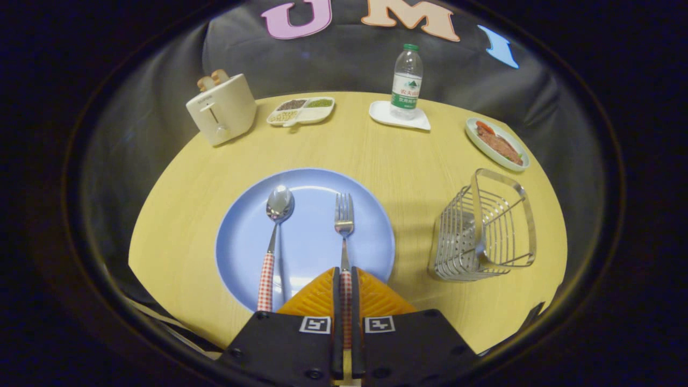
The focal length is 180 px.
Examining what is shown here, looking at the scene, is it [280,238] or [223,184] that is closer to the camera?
[280,238]

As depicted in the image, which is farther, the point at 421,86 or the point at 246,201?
the point at 421,86

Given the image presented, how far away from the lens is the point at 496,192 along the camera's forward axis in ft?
0.825

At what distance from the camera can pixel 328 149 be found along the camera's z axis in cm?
31.3

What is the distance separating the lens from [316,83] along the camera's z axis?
50.0cm

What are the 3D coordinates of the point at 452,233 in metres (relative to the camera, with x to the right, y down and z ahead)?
(0.117, 0.042, 0.168)

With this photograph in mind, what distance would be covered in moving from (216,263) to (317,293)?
0.153 m

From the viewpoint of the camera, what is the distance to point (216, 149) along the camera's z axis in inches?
13.44

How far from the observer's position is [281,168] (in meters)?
0.291

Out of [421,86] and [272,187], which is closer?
[272,187]

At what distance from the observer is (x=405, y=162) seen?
0.291 m

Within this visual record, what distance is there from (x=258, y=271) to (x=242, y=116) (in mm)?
382

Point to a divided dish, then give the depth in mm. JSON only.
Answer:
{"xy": [301, 112], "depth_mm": 371}

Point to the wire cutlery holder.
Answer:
(484, 229)

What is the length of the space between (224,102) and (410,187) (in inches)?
16.63

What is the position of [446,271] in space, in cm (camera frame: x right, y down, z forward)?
(10.4, 8.6, 14.9)

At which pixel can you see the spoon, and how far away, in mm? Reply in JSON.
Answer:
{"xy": [279, 204], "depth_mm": 223}

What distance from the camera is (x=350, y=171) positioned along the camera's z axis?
281mm

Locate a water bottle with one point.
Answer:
(406, 81)

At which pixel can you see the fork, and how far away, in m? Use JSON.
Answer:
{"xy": [344, 225], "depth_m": 0.205}

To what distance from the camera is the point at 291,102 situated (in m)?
0.413

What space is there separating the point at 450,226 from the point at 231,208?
27.2 centimetres

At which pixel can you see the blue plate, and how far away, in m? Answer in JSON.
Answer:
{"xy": [246, 241], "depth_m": 0.198}
